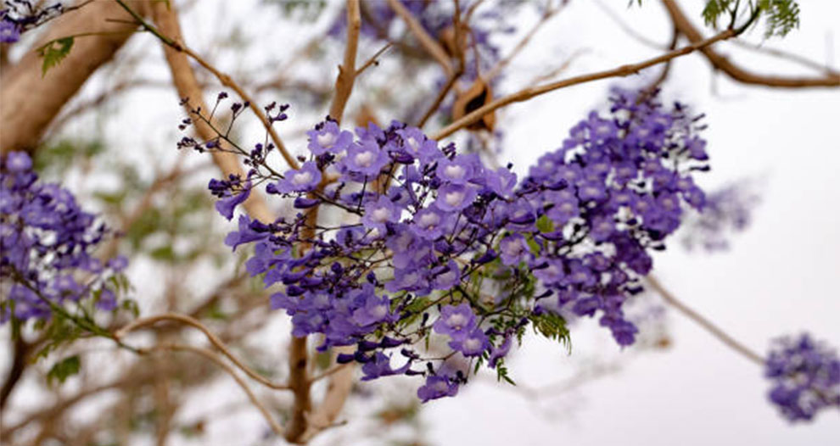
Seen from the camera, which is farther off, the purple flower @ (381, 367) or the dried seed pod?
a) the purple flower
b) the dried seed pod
b
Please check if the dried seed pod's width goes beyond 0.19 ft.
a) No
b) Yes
a
